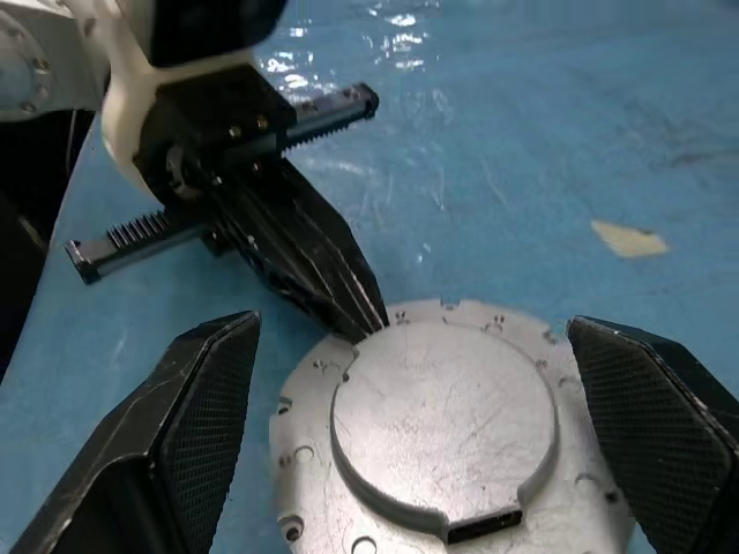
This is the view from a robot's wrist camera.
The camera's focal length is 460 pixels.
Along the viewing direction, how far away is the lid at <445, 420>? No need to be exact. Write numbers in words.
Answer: Ten centimetres.
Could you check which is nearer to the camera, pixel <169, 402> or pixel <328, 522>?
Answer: Pixel <169, 402>.
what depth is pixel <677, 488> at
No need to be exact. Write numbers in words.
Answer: Seven centimetres.
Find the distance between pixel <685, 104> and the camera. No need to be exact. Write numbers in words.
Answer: Thirty-one centimetres.
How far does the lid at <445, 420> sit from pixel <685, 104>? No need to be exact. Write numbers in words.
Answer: Thirty-three centimetres.
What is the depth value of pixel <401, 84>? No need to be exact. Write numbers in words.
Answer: Thirty-five centimetres.
